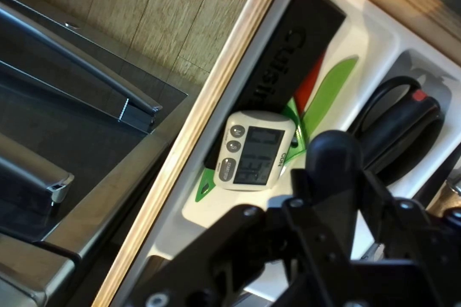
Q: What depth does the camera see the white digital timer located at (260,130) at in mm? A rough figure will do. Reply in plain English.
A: Its depth is about 268 millimetres.
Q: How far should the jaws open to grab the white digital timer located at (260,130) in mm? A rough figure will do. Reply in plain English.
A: 61 millimetres
